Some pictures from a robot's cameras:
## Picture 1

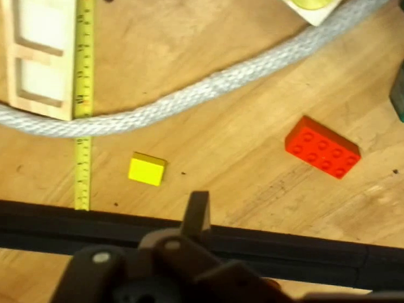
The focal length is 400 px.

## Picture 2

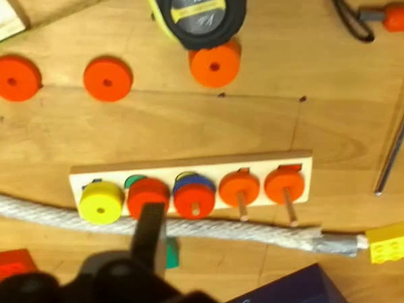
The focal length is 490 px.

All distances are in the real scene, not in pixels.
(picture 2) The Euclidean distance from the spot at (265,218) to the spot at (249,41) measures 197 mm.
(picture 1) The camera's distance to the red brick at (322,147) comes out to 347 mm.
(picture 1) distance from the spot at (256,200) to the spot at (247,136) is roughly 83 mm
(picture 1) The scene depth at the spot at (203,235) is 131 mm.
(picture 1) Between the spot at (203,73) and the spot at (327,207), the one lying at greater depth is the spot at (327,207).
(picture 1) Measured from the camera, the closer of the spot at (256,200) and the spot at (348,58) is the spot at (348,58).
